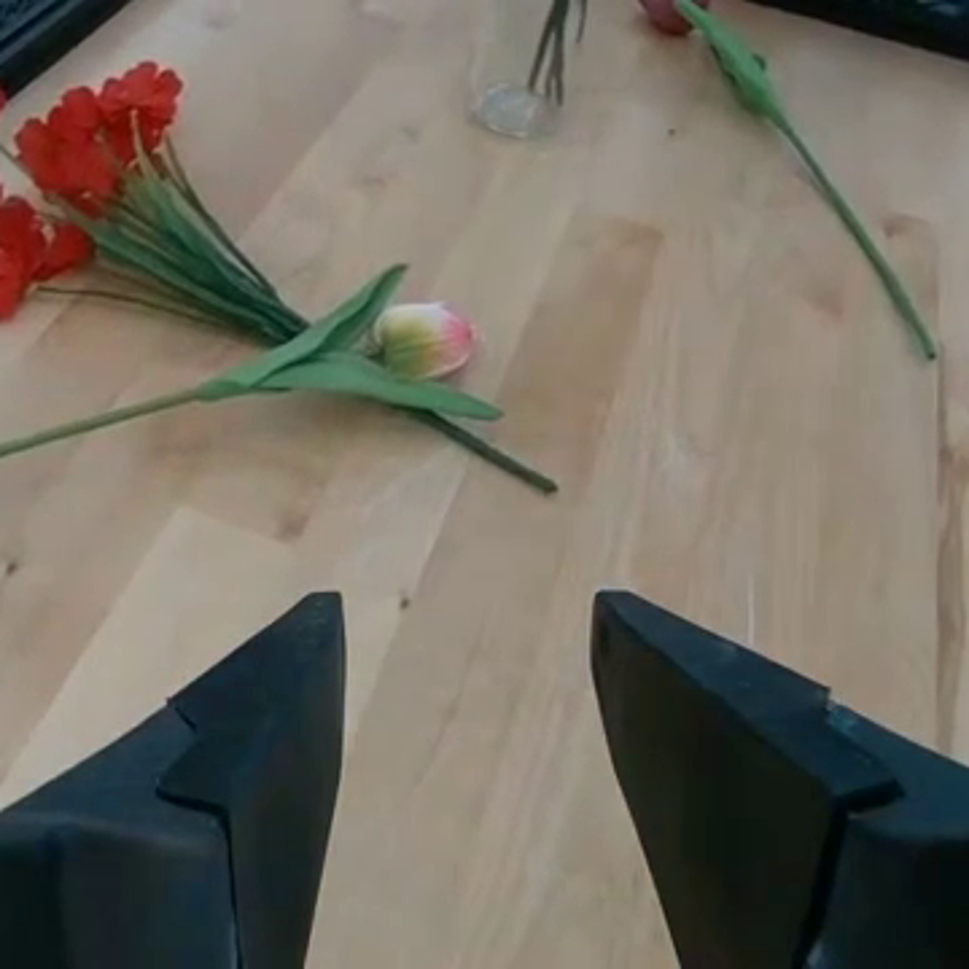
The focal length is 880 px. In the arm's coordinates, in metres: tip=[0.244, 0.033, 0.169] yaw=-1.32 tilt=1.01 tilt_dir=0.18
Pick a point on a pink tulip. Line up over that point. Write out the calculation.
Pink tulip: pixel (426, 340)
Going straight down, the gripper lands at: (351, 938)
Gap right in the picture ≈ 0.021 m
Gap up in the picture ≈ 0.212 m
Picture right, in the arm's axes = (cos(yaw), sin(yaw)) = (cos(-1.32), sin(-1.32)) = (0.248, -0.969)
Picture up, in the arm's axes = (-sin(yaw), cos(yaw)) = (0.969, 0.248)
Move = gap right * picture right + gap up * picture up = 0.021 * (0.248, -0.969) + 0.212 * (0.969, 0.248) = (0.211, 0.032) m
Goal = tip + move = (0.244, 0.033) + (0.211, 0.032) = (0.455, 0.065) m
Distance to move = sqrt(0.211^2 + 0.032^2) = 0.213 m
Lined up before moving (within 0.02 m)? 0.213 >= 0.02, so no
